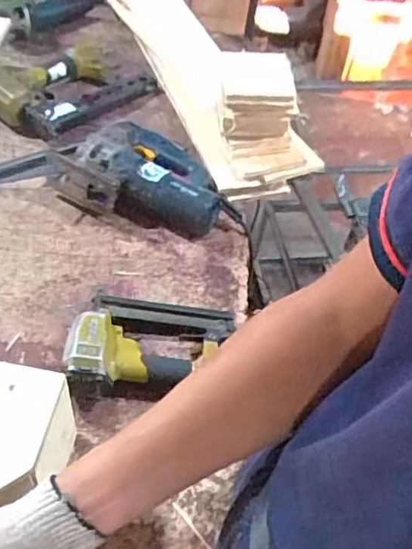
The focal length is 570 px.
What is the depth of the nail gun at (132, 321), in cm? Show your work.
Edge pixels: (68, 330), (215, 350)
Physical span ≈ 18.5 cm
Span in the image = √((215 - 68)² + (350 - 330)²) = 148 px
Distance = focal length × physical span / span in the image = 570 × 18.5 / 148 = 71.2 cm
